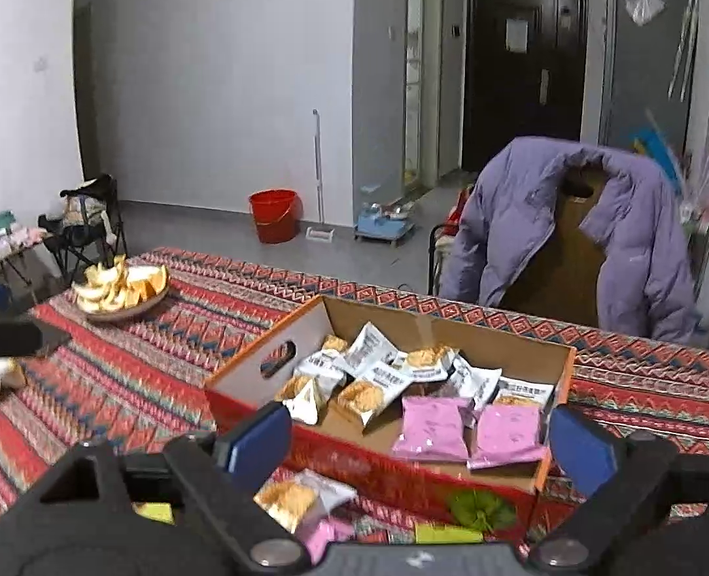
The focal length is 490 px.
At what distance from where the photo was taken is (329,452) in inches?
15.71

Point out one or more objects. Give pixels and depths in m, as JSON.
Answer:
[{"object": "open red-and-orange cardboard box", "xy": [250, 359], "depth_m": 0.520}]

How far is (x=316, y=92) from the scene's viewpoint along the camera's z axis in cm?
284.1

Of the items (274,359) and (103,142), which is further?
(103,142)

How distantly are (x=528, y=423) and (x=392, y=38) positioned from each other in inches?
126.56

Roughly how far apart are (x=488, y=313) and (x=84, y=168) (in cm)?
475.5

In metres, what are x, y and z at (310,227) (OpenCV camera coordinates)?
(-0.299, -0.404, 3.234)

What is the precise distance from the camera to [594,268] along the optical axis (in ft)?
3.72

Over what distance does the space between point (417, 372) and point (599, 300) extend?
77.7 centimetres

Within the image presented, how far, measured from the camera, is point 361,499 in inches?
16.10

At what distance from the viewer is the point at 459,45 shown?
421.8 centimetres

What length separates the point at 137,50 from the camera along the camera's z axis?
336.8cm

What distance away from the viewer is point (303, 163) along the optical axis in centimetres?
309.1

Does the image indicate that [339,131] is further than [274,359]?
Yes

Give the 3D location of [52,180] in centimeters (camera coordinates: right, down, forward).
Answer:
(-182.0, -62.9, 244.6)

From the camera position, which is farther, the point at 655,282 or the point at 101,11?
the point at 101,11

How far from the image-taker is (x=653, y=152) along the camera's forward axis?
2.08 m

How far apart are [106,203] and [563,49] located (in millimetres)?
4006
